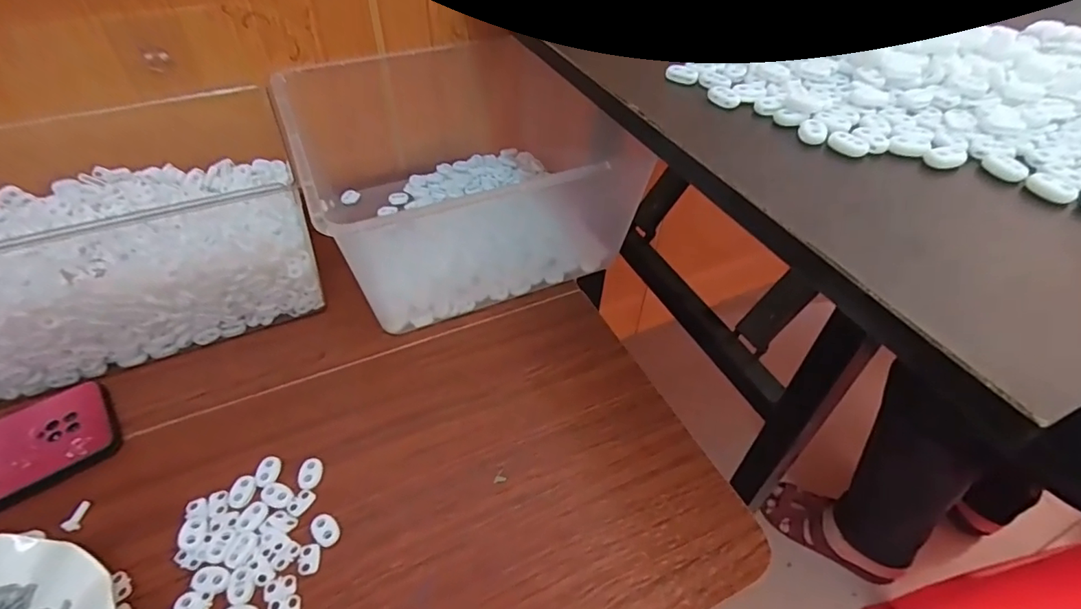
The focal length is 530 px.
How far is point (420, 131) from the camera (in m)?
0.487
